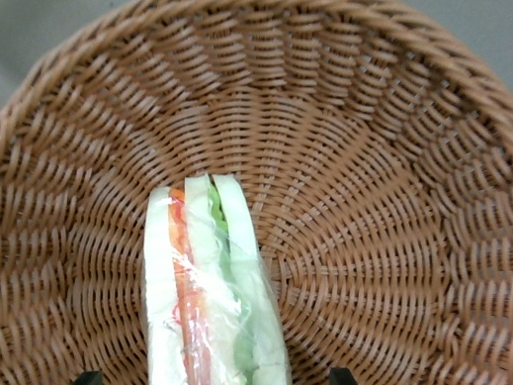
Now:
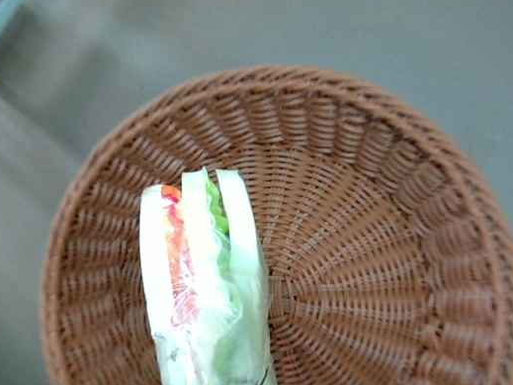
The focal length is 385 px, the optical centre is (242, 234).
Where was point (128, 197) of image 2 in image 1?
[83, 138]
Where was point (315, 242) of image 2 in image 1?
[318, 214]
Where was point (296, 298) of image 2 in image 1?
[288, 281]
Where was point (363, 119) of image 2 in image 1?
[394, 57]
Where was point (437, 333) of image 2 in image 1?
[456, 334]
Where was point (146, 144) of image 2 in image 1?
[110, 68]
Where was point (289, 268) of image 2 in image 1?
[282, 243]
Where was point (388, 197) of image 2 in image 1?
[409, 165]
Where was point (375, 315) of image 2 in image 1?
[383, 308]
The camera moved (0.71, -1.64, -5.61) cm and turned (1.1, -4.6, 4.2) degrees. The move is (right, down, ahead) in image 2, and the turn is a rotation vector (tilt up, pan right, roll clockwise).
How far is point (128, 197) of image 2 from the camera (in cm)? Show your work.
Match in image 1: (83, 138)
Lens distortion: small
With the camera's turn undone = (83, 138) rotated by (-1.1, 4.6, -4.2) degrees = (113, 159)
Shift in y = 159 - 197 = -38 px
Pixels from centre = 159 - 234 = -75 px
Depth = (focal length · move down - pixels from centre · move ahead) / shift = (385 · (-1.64) - (-75) · (-5.61)) / (-38) = (-631.4 - 420.75) / (-38) = -1052.15 / (-38) = 27.7 cm
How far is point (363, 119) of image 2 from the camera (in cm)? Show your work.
Match in image 1: (394, 57)
Lens distortion: small
With the camera's turn undone = (394, 57) rotated by (-1.1, 4.6, -4.2) degrees = (416, 48)
Shift in y = 48 - 119 = -71 px
Pixels from centre = 48 - 234 = -186 px
Depth = (focal length · move down - pixels from centre · move ahead) / shift = (385 · (-1.64) - (-186) · (-5.61)) / (-71) = (-631.4 - 1043.46) / (-71) = -1674.86 / (-71) = 23.6 cm
